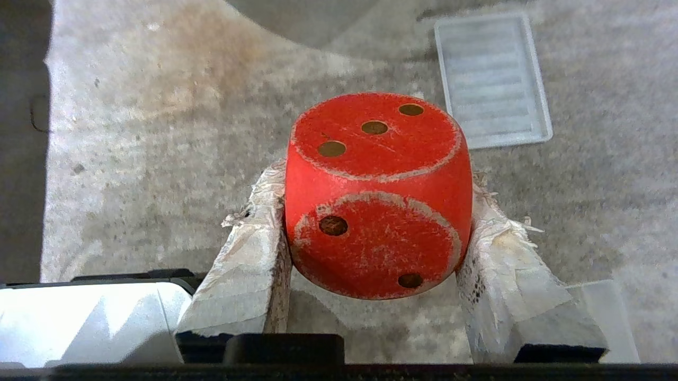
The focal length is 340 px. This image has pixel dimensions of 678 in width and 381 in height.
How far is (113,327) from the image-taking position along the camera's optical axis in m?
0.40

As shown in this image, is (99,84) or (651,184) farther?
(99,84)

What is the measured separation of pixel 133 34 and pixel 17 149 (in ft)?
1.16

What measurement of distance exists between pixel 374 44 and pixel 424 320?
1.820ft

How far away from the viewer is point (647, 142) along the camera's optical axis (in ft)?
2.08

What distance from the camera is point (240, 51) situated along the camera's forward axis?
730 mm

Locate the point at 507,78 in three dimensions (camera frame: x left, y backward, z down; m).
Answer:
(-0.335, -0.670, -0.229)

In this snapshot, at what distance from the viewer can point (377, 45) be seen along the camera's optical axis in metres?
0.71

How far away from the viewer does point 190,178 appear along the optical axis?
691 mm

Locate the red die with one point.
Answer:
[377,192]

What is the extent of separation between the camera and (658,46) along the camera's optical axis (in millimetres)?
664

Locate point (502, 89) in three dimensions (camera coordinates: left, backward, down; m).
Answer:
(-0.323, -0.667, -0.205)

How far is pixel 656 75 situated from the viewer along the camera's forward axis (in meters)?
0.66

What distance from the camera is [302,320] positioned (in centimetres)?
62.8

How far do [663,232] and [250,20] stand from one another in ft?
2.99

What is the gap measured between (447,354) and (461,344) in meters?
0.03
